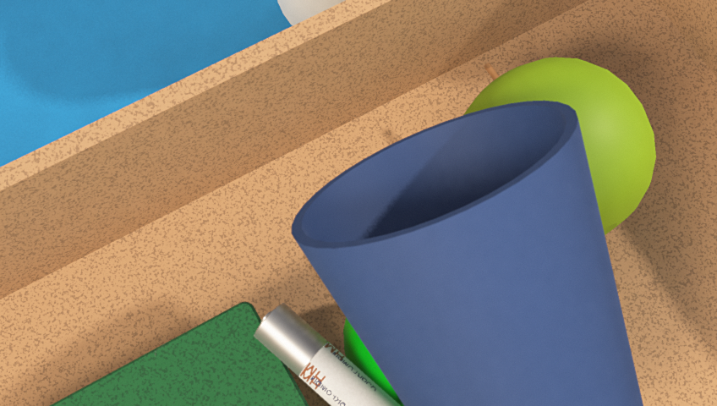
Find the distance between the battery near 318,361 and the camera. (in centimeters)
Answer:
31.7
Find the distance between the point at 401,32 and the camera. (in centimeters)
Answer:
36.4
Find the distance between the point at 268,336 and the camera. (in centimeters)
Answer:
32.0
